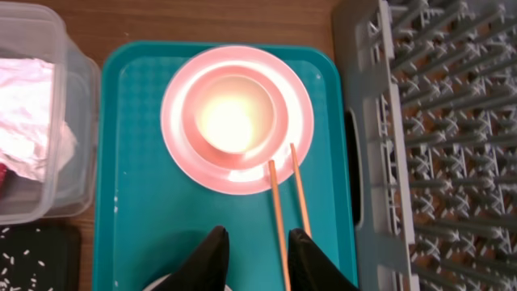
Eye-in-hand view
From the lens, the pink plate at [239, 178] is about thirty-two centimetres away.
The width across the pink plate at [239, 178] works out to nineteen centimetres.
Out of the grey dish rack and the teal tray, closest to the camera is the teal tray.
